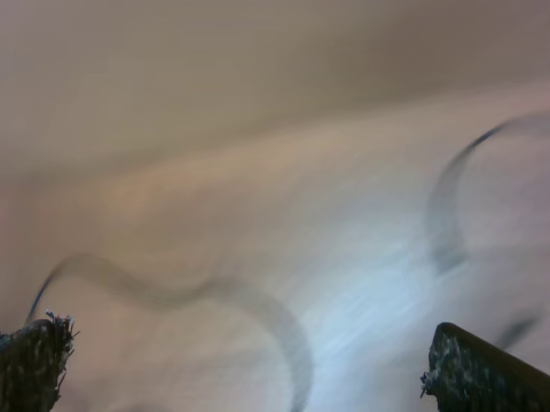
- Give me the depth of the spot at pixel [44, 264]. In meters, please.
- 0.518 m
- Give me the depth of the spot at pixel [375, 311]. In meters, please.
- 0.363 m
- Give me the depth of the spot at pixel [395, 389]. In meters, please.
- 0.339 m
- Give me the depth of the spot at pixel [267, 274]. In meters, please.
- 0.408 m
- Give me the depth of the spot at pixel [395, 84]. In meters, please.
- 0.396 m
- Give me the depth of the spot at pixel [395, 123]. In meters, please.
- 0.411 m
